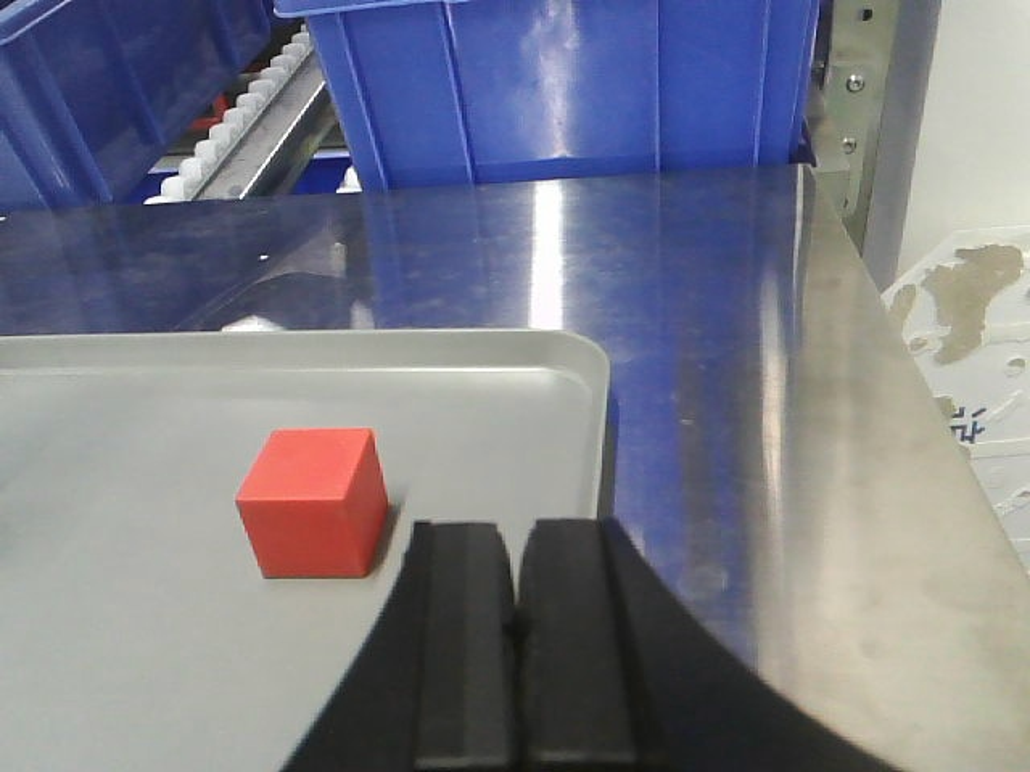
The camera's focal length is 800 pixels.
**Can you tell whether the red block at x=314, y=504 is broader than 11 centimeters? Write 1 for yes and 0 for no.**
0

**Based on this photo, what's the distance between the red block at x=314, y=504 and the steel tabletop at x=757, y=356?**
About 208 millimeters.

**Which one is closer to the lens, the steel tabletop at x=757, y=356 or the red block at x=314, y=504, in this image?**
The red block.

